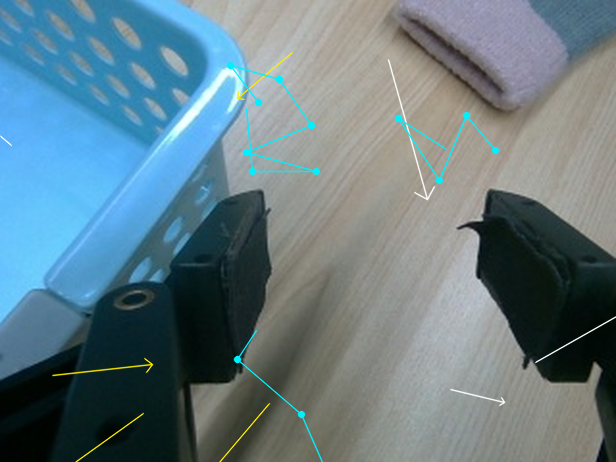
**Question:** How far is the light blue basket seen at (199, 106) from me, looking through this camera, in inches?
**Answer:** 3.6 inches

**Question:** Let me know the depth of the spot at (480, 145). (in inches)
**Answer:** 7.5 inches

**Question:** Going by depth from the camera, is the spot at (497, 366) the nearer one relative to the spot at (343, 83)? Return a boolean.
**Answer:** True

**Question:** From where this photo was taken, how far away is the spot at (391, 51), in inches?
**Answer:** 8.1 inches

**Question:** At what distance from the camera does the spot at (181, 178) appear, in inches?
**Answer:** 3.4 inches

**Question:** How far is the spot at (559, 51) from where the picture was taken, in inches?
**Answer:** 7.7 inches

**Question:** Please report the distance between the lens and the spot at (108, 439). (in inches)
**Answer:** 2.0 inches

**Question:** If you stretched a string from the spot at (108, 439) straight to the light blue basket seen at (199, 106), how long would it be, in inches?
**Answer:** 2.6 inches

